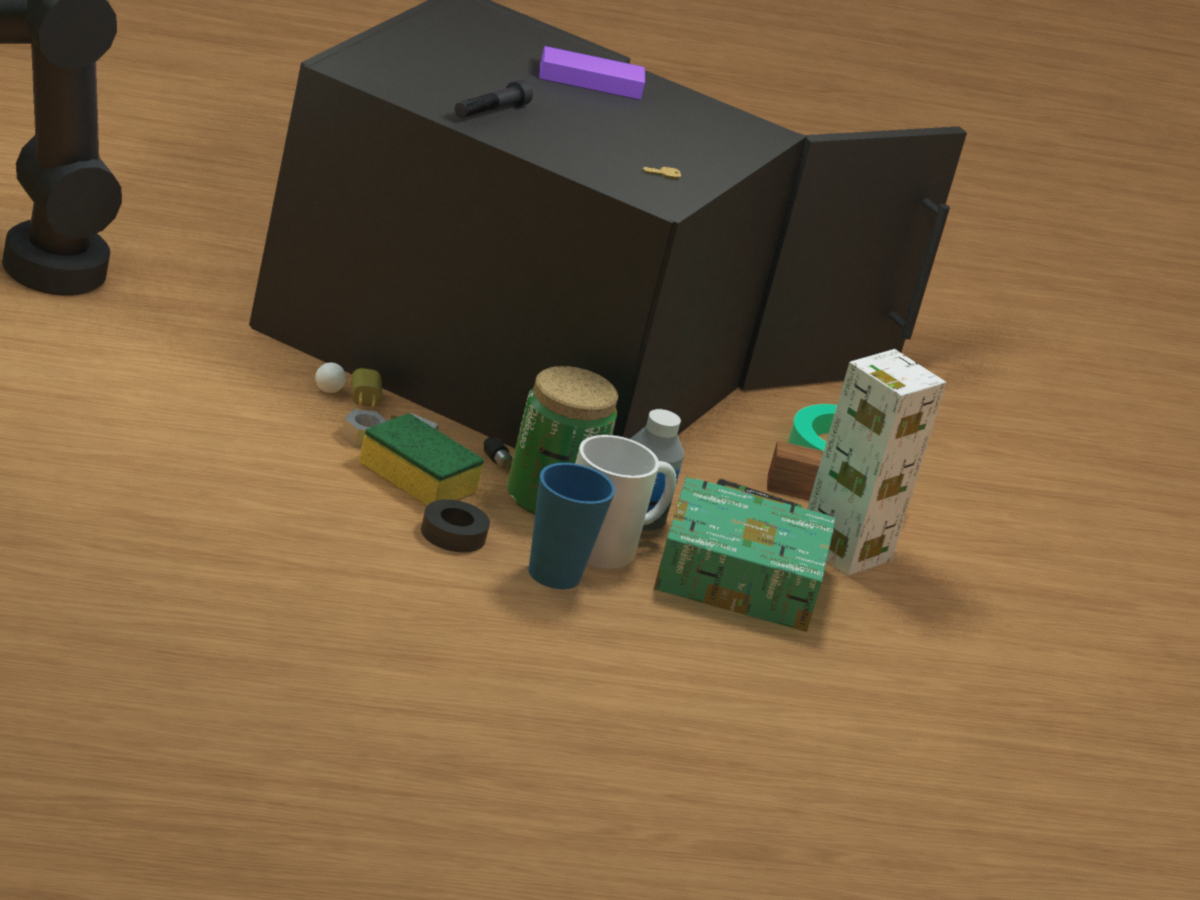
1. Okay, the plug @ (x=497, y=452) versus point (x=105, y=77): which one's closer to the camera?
plug @ (x=497, y=452)
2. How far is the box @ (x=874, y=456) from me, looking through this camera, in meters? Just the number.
3.3
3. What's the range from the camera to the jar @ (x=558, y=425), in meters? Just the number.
3.3
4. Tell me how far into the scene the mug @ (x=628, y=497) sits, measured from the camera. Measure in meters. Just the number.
3.3
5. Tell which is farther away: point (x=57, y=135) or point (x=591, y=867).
point (x=57, y=135)
